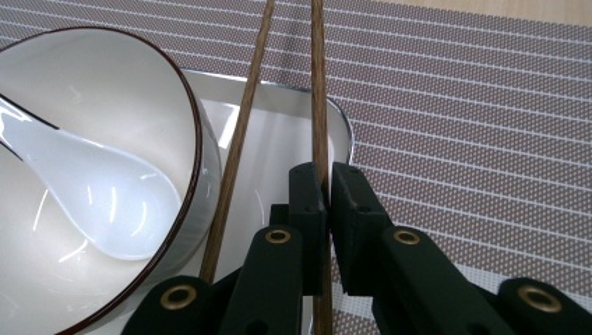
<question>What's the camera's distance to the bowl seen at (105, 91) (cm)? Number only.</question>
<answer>13.6</answer>
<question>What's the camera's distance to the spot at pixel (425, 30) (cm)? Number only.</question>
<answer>18.6</answer>
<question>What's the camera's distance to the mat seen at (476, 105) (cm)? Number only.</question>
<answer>16.7</answer>
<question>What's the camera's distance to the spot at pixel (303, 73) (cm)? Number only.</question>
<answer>18.4</answer>
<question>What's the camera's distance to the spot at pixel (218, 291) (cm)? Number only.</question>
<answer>6.2</answer>
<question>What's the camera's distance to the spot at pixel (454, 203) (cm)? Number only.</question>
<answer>15.1</answer>
